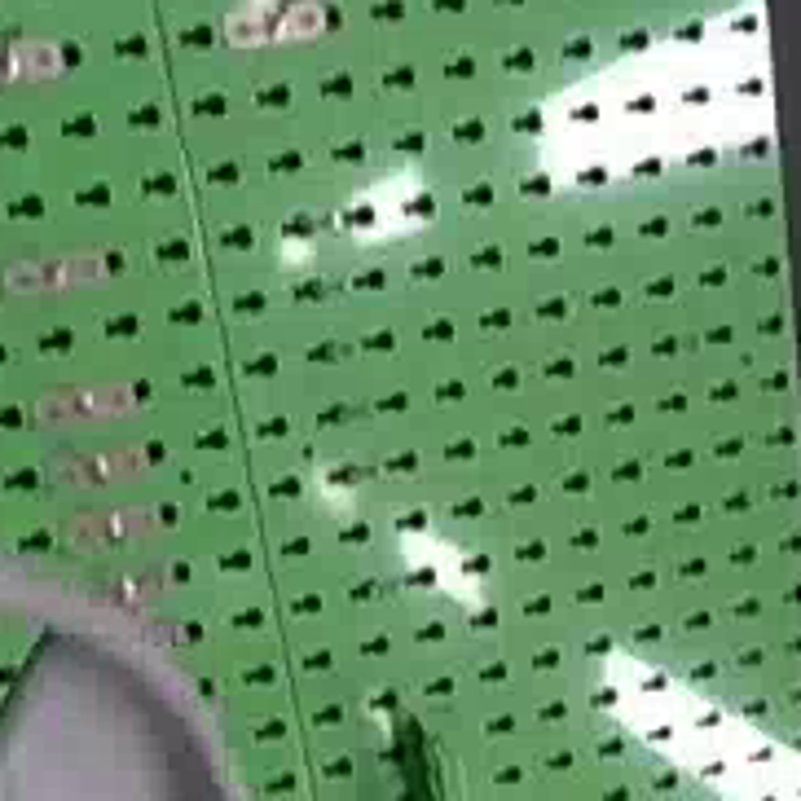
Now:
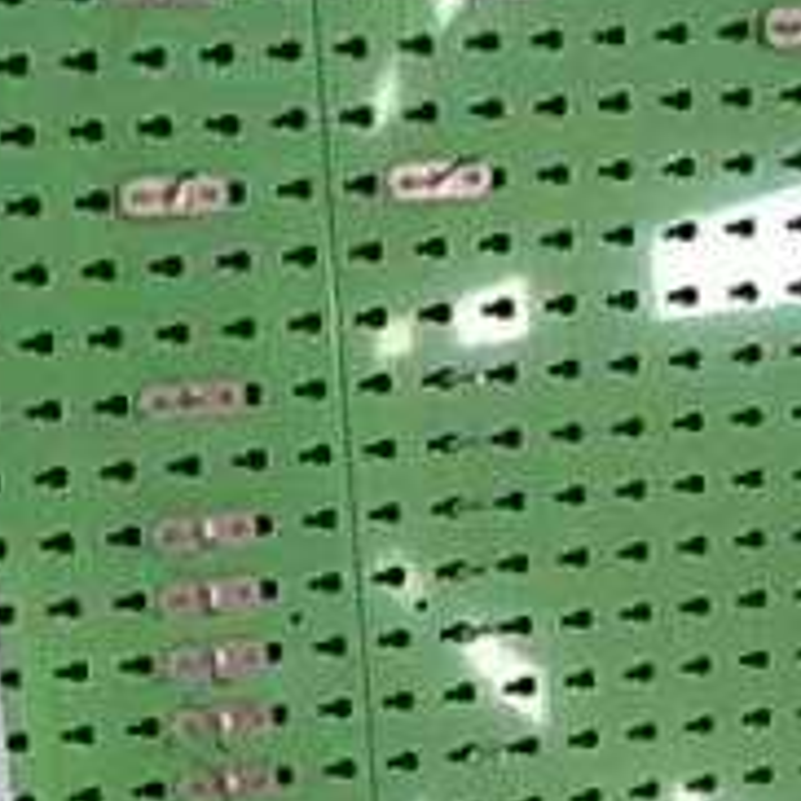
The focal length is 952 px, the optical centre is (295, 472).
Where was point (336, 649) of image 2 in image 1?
[230, 505]
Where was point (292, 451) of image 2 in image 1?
[163, 312]
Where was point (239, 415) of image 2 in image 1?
[105, 285]
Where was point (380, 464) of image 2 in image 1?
[250, 318]
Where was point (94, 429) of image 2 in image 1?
out of view
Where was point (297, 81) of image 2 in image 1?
out of view
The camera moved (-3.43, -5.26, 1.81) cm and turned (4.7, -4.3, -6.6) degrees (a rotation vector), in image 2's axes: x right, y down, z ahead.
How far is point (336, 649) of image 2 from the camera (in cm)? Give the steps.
Same point in image 1: (230, 505)
Lens distortion: small
Without the rotation = (230, 505) rotated by (-4.7, 4.3, 6.6) degrees = (293, 580)
Parallax in y = 580 − 649 = -69 px
Pixels from centre = 580 − 472 = 108 px
Depth = (focal length × move down − pixels from centre × move ahead) / parallax = (952 × (-5.26) − 108 × 1.81) / (-69) = (-5007.52 − 195.48) / (-69) = -5203 / (-69) = 75.4 cm
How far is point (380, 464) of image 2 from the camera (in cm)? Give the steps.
Same point in image 1: (250, 318)
Lens distortion: small
Without the rotation = (250, 318) rotated by (-4.7, 4.3, 6.6) degrees = (335, 397)
Parallax in y = 397 − 464 = -67 px
Pixels from centre = 397 − 472 = -75 px
Depth = (focal length × move down − pixels from centre × move ahead) / parallax = (952 × (-5.26) − (-75) × 1.81) / (-67) = (-5007.52 − (-135.75)) / (-67) = -4871.77 / (-67) = 72.7 cm
